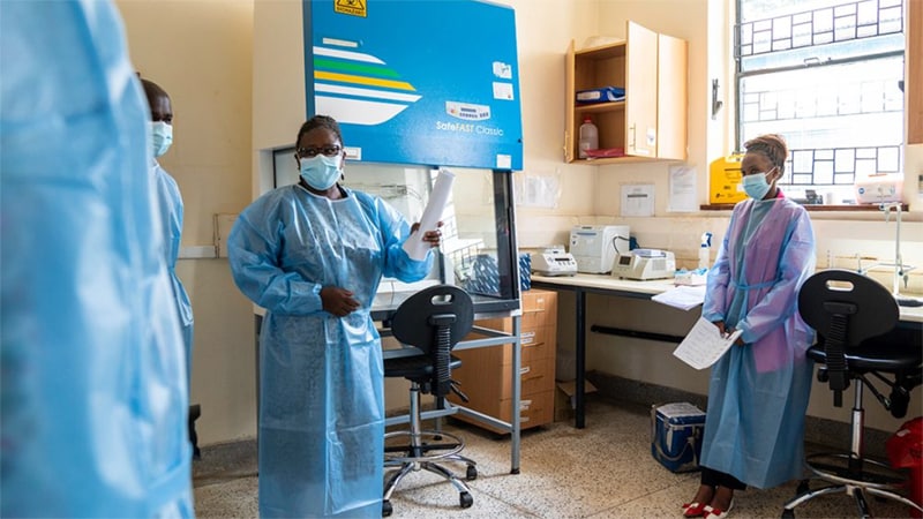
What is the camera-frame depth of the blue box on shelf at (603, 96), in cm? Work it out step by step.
Edge pixels: (575, 97), (625, 93)
True size parallel to the image plane ≈ 30.6 cm
Apparent size = √((625 - 575)² + (97 - 93)²) = 50 px
Focal length ≈ 690 px
Distance from the camera = focal length × true size / apparent size = 690 × 30.6 / 50 = 422.3 cm
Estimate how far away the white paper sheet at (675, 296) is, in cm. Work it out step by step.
Edge pixels: (651, 298), (704, 297)
True size parallel to the image plane ≈ 24.6 cm
Apparent size = √((704 - 651)² + (298 - 297)²) = 53 px
Distance from the camera = focal length × true size / apparent size = 690 × 24.6 / 53 = 320.3 cm
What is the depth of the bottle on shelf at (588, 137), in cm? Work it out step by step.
Edge pixels: (587, 117), (587, 158)
True size parallel to the image plane ≈ 26.6 cm
Apparent size = 158 - 117 = 41 px
Distance from the camera = focal length × true size / apparent size = 690 × 26.6 / 41 = 447.7 cm
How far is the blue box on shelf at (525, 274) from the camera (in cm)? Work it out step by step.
Edge pixels: (524, 252), (525, 291)
True size parallel to the image plane ≈ 21.2 cm
Apparent size = √((525 - 524)² + (291 - 252)²) = 39 px
Distance from the camera = focal length × true size / apparent size = 690 × 21.2 / 39 = 375.1 cm
